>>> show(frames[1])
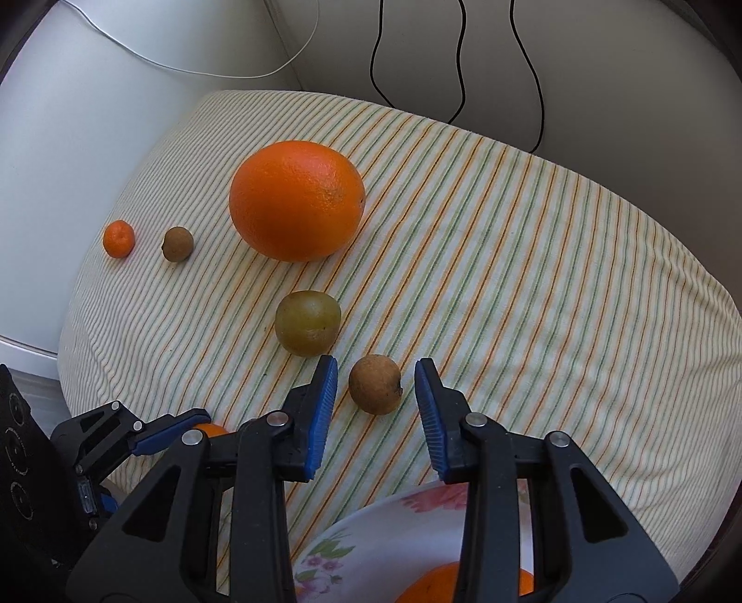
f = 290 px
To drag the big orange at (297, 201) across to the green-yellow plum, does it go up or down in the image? down
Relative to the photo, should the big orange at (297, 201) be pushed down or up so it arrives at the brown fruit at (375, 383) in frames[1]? down
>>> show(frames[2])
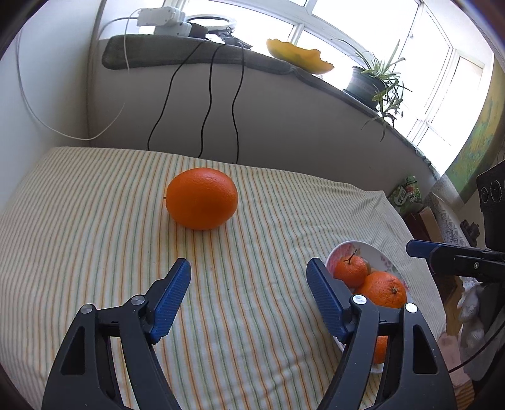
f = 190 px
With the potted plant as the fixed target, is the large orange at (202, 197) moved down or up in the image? up
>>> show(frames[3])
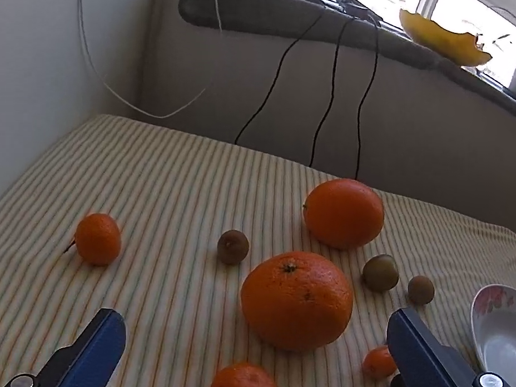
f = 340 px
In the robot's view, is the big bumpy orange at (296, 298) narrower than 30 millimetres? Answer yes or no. no
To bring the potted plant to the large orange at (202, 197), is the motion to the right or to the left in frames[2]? left
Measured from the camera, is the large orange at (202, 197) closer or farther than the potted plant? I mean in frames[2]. closer
